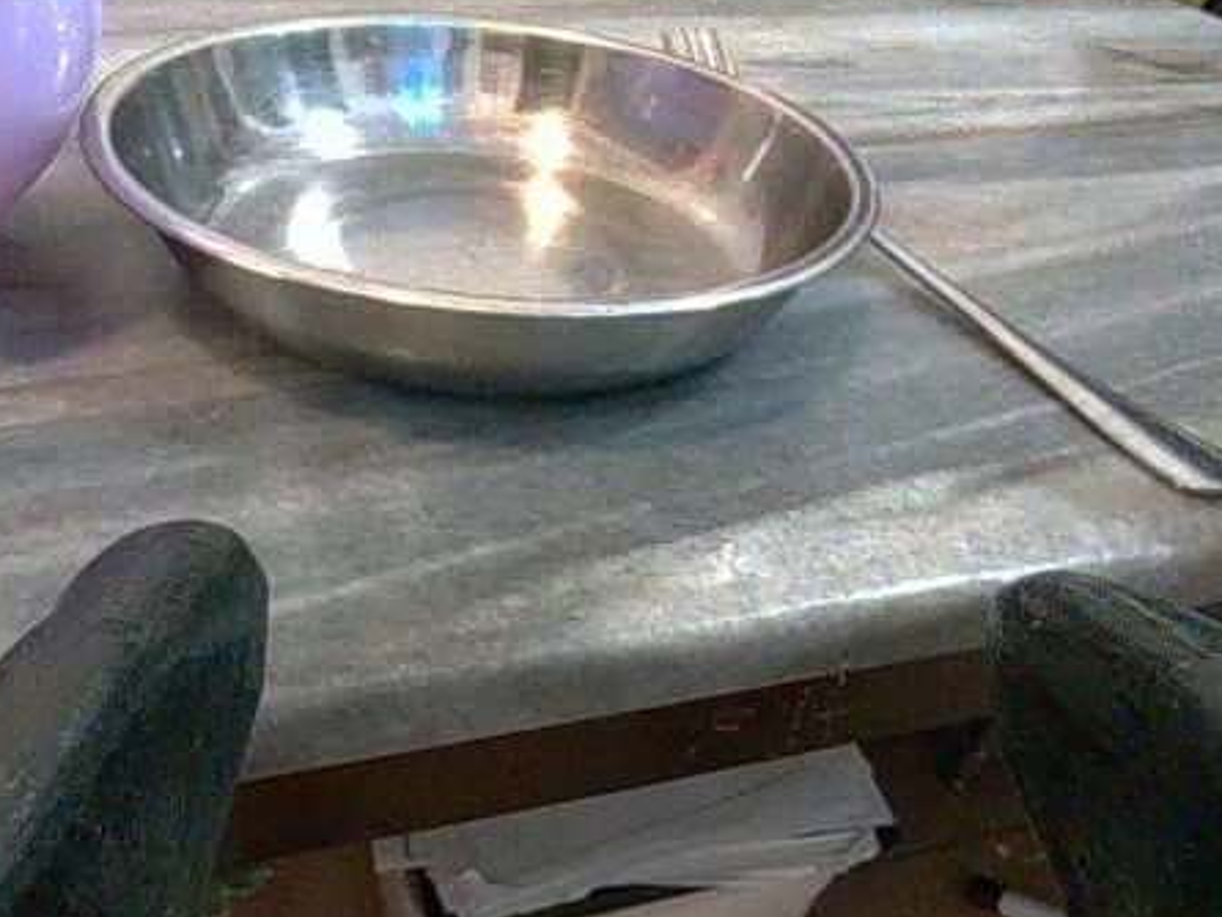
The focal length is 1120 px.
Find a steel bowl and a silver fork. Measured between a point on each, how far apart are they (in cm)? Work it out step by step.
Steel bowl: pixel (451, 204), depth ~ 26.5 cm
Silver fork: pixel (1173, 451), depth ~ 22.5 cm
Offset in the image plane ~ 16.2 cm
Depth offset = 26.5 - 22.5 = 4.0 cm
Straight-line distance = sqrt(offset in the image plane**2 + depth offset**2) = sqrt(16.2**2 + 4.0**2) = 16.7 cm
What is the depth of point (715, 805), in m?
0.72
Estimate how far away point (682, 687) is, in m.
0.18
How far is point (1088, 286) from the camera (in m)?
0.28
